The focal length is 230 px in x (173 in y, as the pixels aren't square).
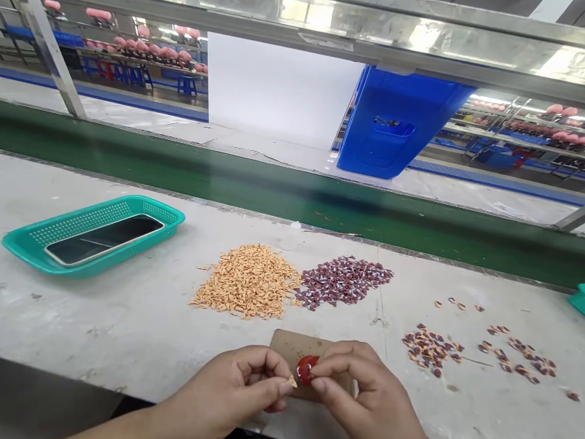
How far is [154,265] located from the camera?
40.2 centimetres

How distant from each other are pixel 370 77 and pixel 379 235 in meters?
0.66

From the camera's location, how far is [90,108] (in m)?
1.07

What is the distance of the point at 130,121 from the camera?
100.6cm

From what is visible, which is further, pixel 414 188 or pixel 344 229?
pixel 414 188

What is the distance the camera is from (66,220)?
0.40 meters

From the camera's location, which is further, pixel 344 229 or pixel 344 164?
pixel 344 164

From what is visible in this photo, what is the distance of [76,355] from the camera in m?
0.28

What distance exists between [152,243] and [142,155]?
1.738 ft

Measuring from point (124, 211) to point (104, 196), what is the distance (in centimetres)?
12.3

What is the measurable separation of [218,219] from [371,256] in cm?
36.4

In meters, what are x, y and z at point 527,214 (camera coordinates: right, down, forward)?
(0.986, -0.031, 0.957)

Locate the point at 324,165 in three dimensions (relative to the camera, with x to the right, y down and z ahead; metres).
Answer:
(0.137, -0.303, 0.970)

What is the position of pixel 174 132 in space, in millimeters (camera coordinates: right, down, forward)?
(-508, -500, 994)

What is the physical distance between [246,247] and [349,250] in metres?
0.23

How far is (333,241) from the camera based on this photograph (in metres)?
0.54

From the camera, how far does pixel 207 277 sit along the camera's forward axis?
0.40m

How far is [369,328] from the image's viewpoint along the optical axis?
0.38m

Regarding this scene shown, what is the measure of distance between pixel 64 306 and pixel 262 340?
280mm

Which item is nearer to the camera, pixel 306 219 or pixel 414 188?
pixel 306 219

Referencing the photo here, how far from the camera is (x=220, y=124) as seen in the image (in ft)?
3.97
